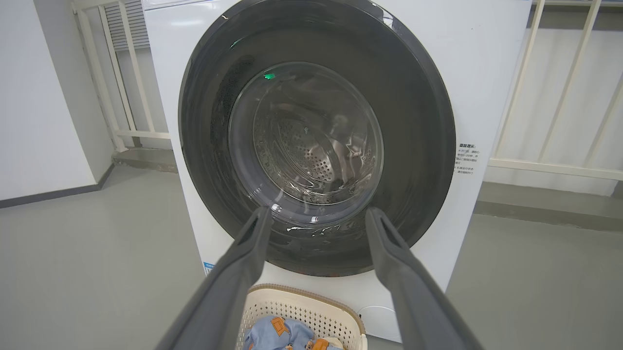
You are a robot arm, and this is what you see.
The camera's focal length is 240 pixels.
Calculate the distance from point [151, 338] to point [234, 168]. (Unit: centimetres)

Approximately 46.4 cm.

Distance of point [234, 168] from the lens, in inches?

18.4 in from the camera.

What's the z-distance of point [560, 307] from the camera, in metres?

Somewhere near 0.606 m.

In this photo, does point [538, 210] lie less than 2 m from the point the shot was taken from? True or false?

true

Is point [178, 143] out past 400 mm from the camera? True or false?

true

